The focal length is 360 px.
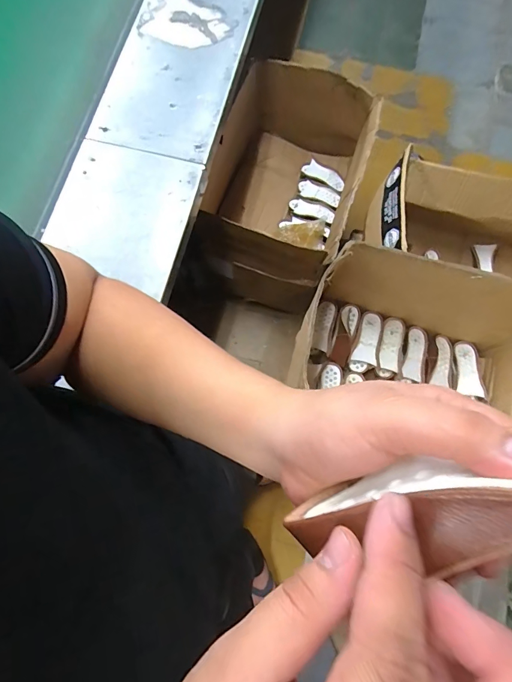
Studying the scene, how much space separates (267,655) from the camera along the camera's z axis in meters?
0.13

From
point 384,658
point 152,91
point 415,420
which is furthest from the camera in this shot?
point 152,91

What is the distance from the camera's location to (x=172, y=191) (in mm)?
690

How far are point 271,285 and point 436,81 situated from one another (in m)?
1.29

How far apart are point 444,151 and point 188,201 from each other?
1695 millimetres

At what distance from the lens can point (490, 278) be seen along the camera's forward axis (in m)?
0.77

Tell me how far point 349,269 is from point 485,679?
32.63 inches

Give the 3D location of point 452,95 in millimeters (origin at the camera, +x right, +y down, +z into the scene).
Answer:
(914, -1140, 1689)

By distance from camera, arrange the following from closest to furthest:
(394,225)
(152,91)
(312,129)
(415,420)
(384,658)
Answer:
1. (384,658)
2. (415,420)
3. (152,91)
4. (394,225)
5. (312,129)

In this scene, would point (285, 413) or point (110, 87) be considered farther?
point (110, 87)

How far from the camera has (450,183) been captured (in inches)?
41.17

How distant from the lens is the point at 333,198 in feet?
4.48

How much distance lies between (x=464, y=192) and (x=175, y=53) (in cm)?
84.3

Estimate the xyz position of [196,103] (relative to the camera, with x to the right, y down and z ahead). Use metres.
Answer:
(-0.124, -0.494, 0.756)

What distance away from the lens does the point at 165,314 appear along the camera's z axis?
0.31 m

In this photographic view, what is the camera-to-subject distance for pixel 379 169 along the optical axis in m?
1.64

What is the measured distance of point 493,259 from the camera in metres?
1.22

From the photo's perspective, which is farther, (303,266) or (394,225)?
(303,266)

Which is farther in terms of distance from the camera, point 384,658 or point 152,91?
point 152,91

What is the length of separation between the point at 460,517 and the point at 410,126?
210.5 centimetres

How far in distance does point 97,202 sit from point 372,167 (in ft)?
4.48

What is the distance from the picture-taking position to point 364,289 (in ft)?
3.07

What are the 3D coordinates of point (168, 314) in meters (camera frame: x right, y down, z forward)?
(-0.076, -0.023, 0.317)
